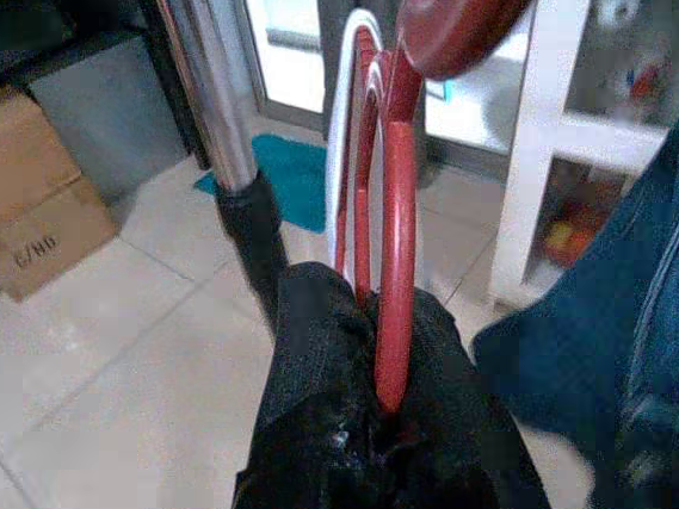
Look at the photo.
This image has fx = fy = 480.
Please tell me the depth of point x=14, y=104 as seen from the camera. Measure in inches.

42.5 inches

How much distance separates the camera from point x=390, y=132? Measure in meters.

0.067 meters

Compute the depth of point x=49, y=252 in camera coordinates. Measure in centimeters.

121.4 centimeters

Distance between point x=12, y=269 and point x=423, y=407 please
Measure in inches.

53.8 inches

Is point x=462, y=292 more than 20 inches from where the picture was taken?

Yes

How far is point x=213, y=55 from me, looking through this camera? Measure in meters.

0.186 meters

